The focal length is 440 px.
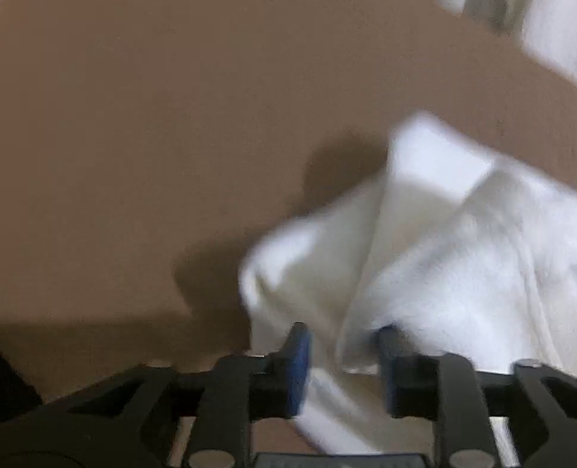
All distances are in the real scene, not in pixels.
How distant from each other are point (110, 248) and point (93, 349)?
0.07 metres

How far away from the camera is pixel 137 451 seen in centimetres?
6.4

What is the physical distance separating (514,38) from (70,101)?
2.631ft

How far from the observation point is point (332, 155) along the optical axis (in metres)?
0.36

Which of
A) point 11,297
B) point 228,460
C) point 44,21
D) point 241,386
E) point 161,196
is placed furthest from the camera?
point 44,21

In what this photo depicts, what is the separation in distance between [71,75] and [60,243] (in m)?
0.20

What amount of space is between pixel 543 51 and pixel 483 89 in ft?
1.17

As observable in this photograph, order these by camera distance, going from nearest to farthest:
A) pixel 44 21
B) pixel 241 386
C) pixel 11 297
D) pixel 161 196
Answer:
pixel 241 386 < pixel 11 297 < pixel 161 196 < pixel 44 21

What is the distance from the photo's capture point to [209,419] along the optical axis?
0.08 m

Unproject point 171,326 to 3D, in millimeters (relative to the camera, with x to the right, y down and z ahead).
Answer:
(-66, 50, 238)

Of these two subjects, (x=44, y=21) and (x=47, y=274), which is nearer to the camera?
(x=47, y=274)

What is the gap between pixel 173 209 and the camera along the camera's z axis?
292 millimetres

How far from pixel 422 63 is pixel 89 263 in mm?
475

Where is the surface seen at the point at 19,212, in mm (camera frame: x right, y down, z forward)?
(-183, -16, 262)

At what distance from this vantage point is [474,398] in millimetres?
79

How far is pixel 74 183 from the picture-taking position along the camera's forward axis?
28.8cm

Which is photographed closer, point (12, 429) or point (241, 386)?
point (12, 429)

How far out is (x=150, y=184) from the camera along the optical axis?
0.30m

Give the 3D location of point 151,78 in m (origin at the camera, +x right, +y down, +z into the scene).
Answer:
(-0.130, -0.145, 0.385)

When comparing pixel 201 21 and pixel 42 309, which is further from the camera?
pixel 201 21

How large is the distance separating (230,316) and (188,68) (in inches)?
10.58

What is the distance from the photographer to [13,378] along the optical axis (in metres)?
0.19

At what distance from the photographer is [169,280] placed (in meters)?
0.26
